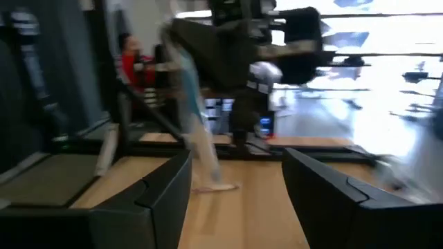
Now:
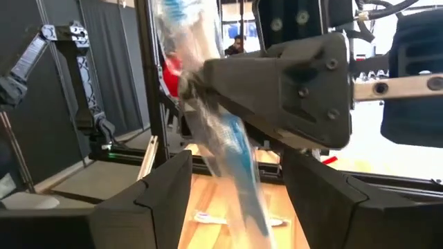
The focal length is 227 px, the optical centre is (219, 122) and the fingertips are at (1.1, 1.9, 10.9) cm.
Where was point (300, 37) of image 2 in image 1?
[231, 20]
